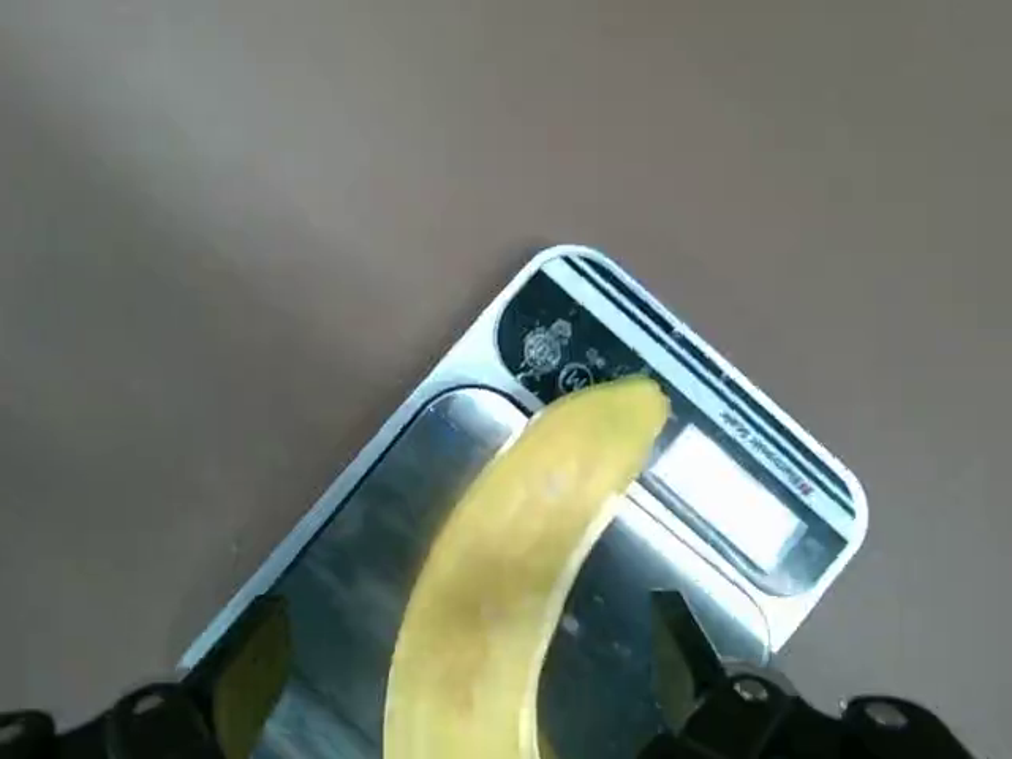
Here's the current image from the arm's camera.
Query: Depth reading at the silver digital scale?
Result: Approximately 20.0 centimetres
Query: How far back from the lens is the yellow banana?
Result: Approximately 15.6 centimetres
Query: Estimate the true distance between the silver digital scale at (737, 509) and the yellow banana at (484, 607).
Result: Approximately 9.4 centimetres
